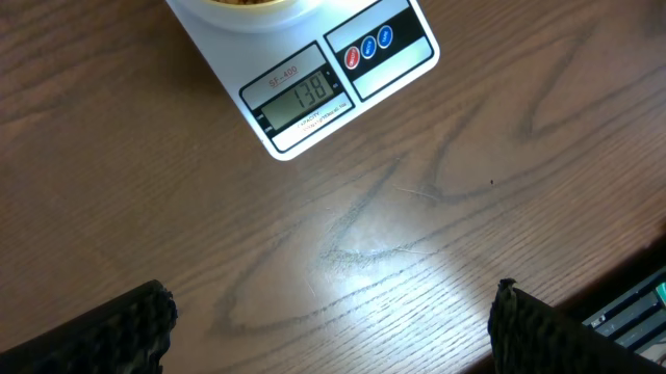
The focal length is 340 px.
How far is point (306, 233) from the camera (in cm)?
27.8
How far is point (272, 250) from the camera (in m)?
0.277
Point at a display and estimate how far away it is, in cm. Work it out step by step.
Pixel: (302, 98)
Edge pixels: (268, 119), (327, 81)
Apparent span = √((327 − 268)² + (119 − 81)²) = 70 px
Actual span ≈ 5.1 cm
Distance = focal length × actual span ÷ apparent span = 340 × 5.1 ÷ 70 = 24.8 cm
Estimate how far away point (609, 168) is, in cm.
29.2
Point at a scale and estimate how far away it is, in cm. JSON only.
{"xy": [308, 73], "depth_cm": 24.5}
